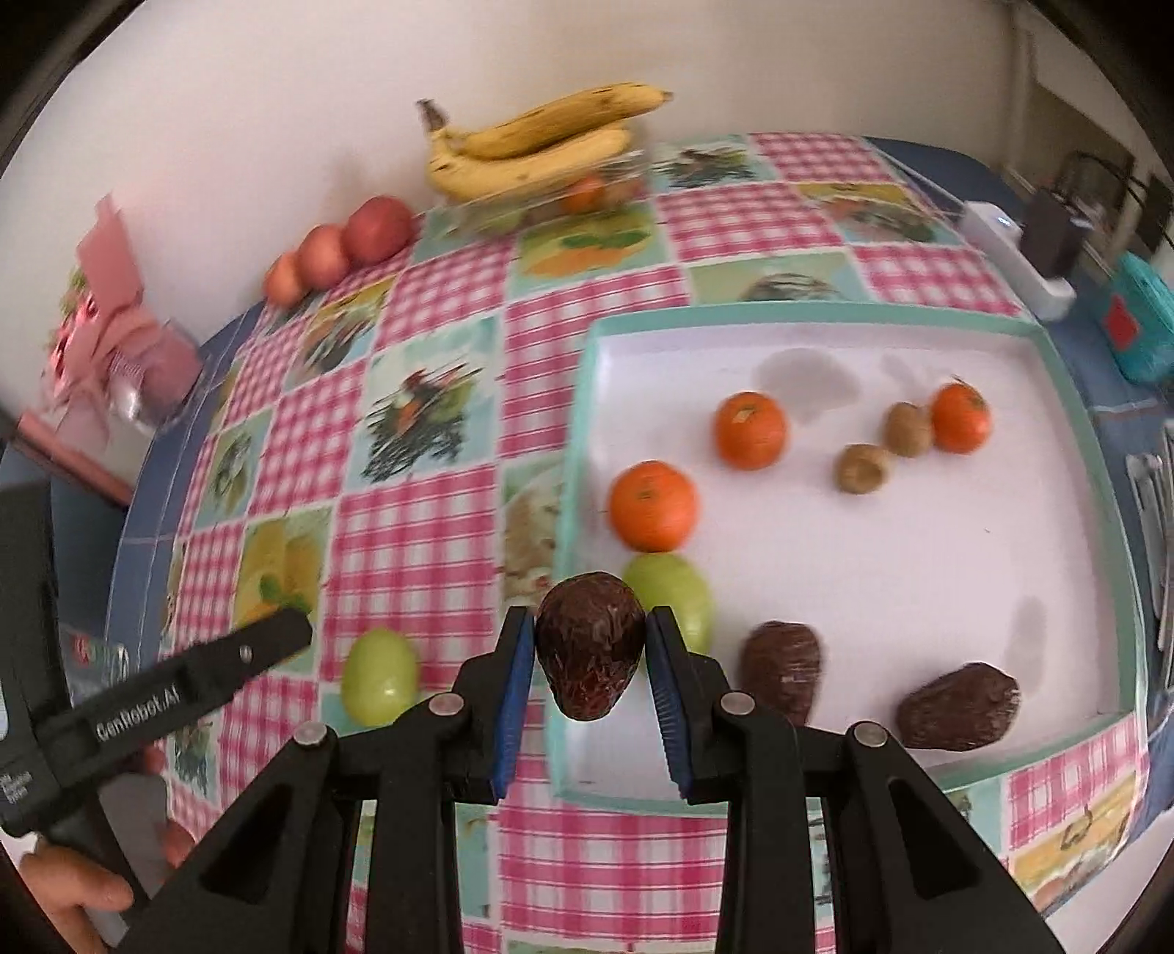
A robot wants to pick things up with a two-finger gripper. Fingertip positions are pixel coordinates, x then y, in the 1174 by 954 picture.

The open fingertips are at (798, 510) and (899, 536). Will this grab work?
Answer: No

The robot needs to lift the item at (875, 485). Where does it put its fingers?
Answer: [[831, 437], [884, 520]]

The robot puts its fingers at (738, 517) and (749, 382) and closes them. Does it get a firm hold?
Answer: Yes

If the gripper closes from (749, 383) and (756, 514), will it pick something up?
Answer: Yes

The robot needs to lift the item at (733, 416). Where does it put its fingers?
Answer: [[693, 437], [806, 451]]

